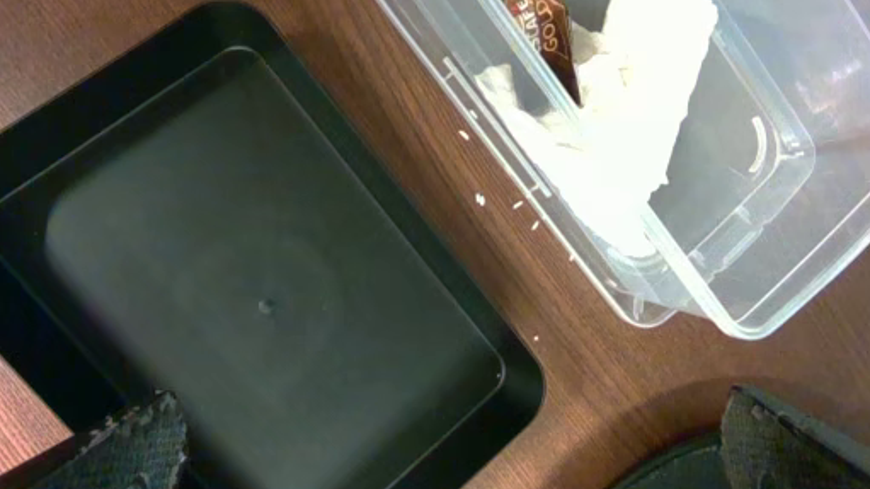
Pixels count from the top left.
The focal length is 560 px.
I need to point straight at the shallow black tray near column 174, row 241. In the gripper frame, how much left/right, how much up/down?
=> The gripper should go 15.3 centimeters to the left and 6.7 centimeters down.
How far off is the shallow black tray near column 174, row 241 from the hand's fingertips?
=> Distance is 25.4 centimeters.
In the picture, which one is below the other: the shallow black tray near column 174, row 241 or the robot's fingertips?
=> In the picture, the robot's fingertips are below the shallow black tray near column 174, row 241.
